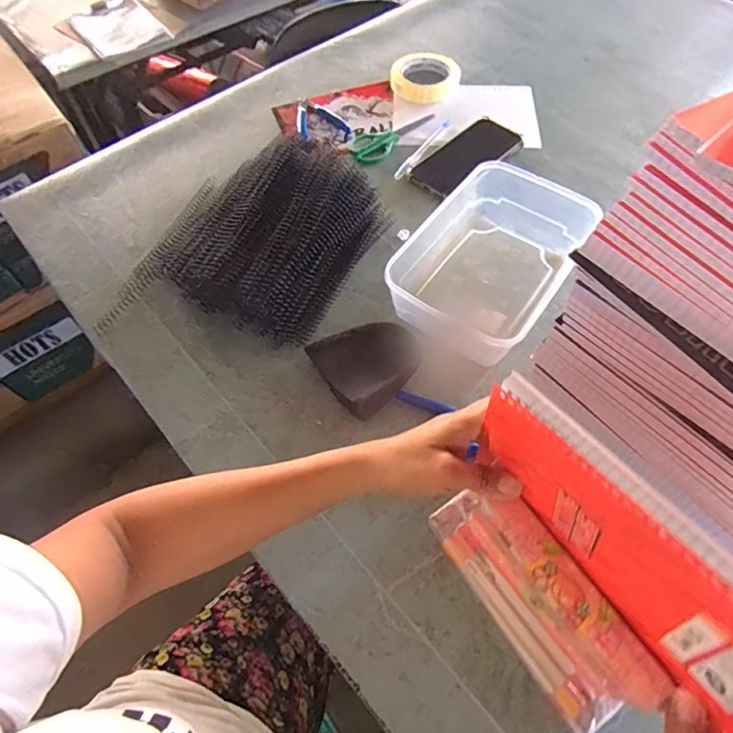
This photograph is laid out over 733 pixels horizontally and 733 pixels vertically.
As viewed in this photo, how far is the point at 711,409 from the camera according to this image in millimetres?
294

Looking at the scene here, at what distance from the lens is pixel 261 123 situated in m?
0.759

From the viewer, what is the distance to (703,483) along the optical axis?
0.330 meters

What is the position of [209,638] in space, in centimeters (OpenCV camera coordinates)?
(-17.1, 29.7, 53.7)

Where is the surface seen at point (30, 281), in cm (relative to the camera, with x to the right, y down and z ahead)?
(-80.2, -20.2, 117.5)

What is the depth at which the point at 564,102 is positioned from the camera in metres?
0.777

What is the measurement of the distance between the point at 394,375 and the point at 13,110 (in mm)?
1173

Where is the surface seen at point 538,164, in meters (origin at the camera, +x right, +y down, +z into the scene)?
(0.243, -0.285, 0.696)

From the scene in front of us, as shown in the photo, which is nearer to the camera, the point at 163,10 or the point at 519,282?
the point at 519,282

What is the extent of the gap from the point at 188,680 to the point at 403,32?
102.9cm

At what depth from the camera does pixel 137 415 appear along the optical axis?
5.255 feet

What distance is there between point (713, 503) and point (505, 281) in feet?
1.067

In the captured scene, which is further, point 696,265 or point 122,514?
point 122,514

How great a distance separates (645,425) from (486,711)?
24.7 centimetres

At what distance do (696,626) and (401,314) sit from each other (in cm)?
37.6

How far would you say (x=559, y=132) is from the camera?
2.408 feet

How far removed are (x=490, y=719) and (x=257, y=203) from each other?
1.777 feet

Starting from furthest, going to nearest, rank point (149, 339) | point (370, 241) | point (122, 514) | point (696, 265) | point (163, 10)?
point (163, 10), point (370, 241), point (149, 339), point (122, 514), point (696, 265)

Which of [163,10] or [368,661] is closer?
[368,661]

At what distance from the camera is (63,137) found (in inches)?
40.81

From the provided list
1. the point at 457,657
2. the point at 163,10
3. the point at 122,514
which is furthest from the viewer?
the point at 163,10

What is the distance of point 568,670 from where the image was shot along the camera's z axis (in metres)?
0.369

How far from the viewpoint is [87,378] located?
4.824ft
